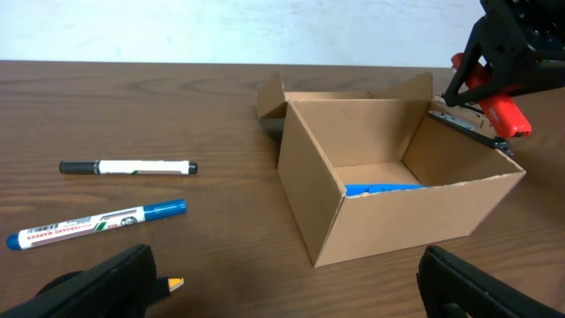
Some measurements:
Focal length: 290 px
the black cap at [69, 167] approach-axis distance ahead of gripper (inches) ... 7.7
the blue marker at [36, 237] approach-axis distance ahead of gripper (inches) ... 4.4
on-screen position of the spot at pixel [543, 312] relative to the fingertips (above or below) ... below
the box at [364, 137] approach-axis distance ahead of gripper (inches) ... 10.5
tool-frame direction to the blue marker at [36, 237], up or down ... down
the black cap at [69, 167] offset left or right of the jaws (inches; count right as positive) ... -9.0
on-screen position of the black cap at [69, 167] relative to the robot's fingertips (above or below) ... above
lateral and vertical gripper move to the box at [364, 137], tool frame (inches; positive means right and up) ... (3.9, -2.5)
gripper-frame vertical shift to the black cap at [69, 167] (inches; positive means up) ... -2.7
